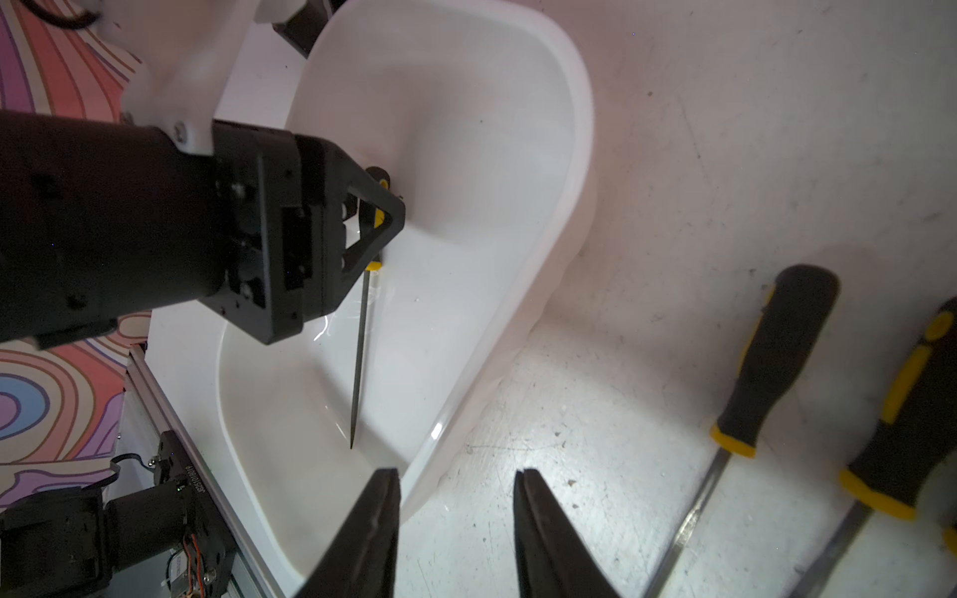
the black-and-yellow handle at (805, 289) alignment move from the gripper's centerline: 106 mm to the right; 43 mm up
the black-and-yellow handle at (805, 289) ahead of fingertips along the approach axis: 33 mm
